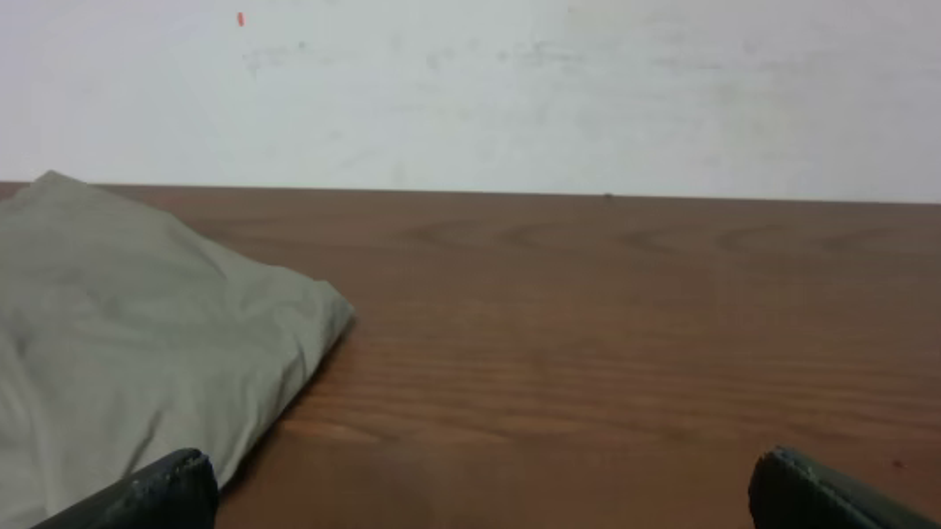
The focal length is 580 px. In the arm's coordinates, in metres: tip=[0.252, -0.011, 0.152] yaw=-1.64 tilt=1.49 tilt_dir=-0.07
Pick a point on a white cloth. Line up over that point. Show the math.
White cloth: at (122, 345)
Where the gripper would land: below the picture
Gap right in the picture: about -0.168 m
Gap up in the picture: about 0.152 m
Picture right, in the arm's axes = (cos(yaw), sin(yaw)) = (cos(-1.64), sin(-1.64)) = (-0.069, -0.998)
Picture up, in the arm's axes = (-sin(yaw), cos(yaw)) = (0.998, -0.069)
Move = gap right * picture right + gap up * picture up = -0.168 * (-0.069, -0.998) + 0.152 * (0.998, -0.069) = (0.163, 0.157) m
New position = tip + move = (0.252, -0.011) + (0.163, 0.157) = (0.415, 0.146) m
Length of the move = sqrt(0.163^2 + 0.157^2) = 0.226 m
Lined up already (within 0.02 m)? 0.226 >= 0.02, so no
